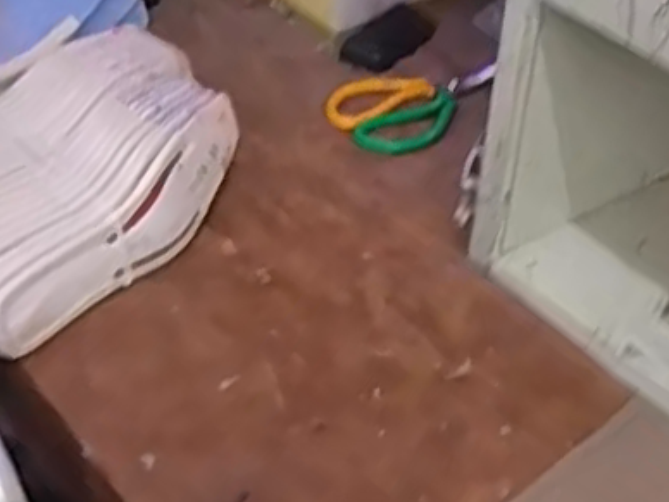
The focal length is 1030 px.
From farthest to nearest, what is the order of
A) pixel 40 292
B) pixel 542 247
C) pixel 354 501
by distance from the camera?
pixel 542 247 → pixel 40 292 → pixel 354 501

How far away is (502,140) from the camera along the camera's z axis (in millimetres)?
664

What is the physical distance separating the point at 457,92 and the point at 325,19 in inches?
6.52

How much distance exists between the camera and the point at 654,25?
1.744ft

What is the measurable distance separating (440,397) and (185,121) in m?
0.259

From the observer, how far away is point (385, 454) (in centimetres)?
61.3

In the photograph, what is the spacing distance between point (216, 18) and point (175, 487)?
557 mm

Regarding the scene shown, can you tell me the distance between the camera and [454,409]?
2.099 ft

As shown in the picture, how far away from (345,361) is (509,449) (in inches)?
4.59

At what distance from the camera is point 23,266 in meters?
0.660

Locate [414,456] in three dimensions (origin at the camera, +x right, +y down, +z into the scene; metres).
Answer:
(0.047, 0.120, 0.614)

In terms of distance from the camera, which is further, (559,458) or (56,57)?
(56,57)

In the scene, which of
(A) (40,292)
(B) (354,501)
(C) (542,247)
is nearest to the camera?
(B) (354,501)

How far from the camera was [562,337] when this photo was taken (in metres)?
0.674

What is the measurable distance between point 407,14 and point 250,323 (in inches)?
16.81

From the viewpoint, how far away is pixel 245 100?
35.91 inches

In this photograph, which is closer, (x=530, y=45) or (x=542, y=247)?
(x=530, y=45)

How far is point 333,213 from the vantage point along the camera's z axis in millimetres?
785

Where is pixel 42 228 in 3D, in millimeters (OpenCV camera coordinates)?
(-186, -15, 677)

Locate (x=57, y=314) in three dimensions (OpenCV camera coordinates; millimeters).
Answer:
(-175, 40, 673)

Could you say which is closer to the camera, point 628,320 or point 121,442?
point 121,442

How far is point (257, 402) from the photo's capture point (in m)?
0.630

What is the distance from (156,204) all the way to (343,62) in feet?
1.068
